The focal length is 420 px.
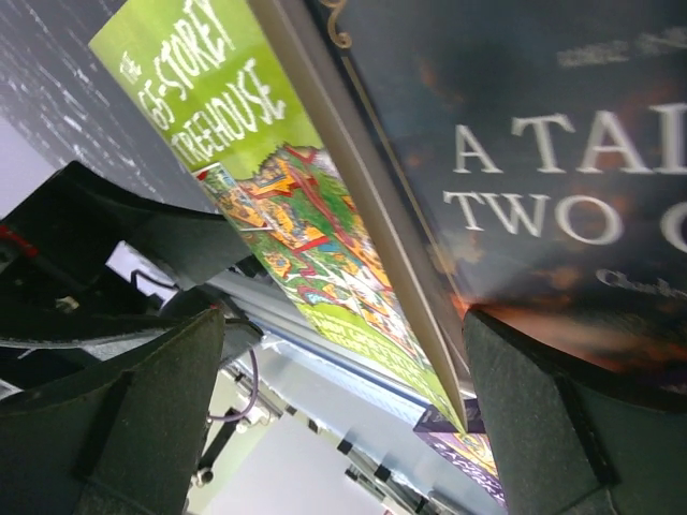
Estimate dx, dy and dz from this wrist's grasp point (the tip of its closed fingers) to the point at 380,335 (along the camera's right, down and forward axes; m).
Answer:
(0.017, 0.014, 0.041)

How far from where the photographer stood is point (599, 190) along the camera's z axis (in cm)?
8.2

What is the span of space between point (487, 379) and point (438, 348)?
0.039m

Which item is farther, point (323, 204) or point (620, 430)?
point (323, 204)

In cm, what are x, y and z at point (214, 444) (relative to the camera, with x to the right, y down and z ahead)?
(-47.5, 65.0, 148.5)

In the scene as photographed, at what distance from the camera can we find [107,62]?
17.2cm

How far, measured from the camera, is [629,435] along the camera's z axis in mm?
62

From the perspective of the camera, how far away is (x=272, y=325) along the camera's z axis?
1.560 ft

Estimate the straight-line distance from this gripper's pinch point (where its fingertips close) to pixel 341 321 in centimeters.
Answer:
7.4

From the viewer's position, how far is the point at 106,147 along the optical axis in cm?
36.3

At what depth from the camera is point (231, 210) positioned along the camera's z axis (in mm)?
209

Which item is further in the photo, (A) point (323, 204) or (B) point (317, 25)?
(A) point (323, 204)

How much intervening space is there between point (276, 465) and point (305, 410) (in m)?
1.989

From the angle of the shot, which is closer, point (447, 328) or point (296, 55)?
point (296, 55)

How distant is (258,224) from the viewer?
0.199 m

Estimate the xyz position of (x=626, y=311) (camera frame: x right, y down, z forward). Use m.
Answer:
(0.067, 0.012, 0.101)

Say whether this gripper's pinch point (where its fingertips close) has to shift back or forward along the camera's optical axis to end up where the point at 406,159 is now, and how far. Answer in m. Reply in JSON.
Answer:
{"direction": "back", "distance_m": 0.037}

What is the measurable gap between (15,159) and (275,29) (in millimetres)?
767

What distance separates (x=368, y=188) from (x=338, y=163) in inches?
0.45

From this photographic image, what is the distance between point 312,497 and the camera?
2.406m

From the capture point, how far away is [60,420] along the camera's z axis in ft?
0.209

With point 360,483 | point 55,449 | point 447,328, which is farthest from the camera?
point 360,483

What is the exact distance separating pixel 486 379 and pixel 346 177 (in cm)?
7.2

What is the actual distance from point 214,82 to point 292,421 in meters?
2.993

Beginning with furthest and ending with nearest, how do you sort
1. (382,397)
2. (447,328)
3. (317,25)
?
(382,397) → (447,328) → (317,25)

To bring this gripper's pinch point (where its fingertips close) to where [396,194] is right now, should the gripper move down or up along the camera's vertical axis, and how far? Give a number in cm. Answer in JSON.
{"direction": "up", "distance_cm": 3.9}

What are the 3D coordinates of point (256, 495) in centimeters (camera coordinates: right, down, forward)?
(-54.4, 138.3, 247.3)
